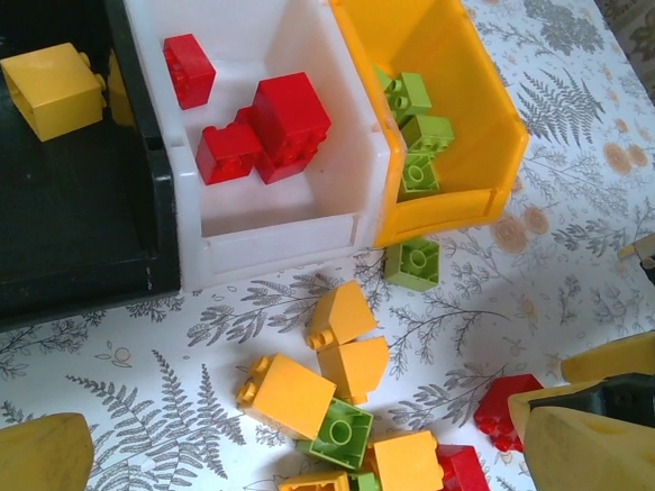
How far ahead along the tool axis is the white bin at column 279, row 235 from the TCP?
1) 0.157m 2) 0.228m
1) 0.157m
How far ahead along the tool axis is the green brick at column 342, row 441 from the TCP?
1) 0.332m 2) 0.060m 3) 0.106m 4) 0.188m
3) 0.106m
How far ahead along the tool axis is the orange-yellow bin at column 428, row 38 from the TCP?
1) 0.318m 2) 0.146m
1) 0.318m
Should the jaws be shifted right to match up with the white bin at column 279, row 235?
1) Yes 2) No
2) No
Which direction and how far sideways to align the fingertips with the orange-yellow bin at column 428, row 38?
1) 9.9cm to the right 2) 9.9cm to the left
1) 9.9cm to the right
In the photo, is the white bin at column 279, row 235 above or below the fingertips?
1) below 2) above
2) above
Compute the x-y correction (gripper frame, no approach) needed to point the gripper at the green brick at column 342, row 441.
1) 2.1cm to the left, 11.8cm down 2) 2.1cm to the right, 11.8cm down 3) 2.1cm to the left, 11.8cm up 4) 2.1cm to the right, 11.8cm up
2) 2.1cm to the right, 11.8cm down
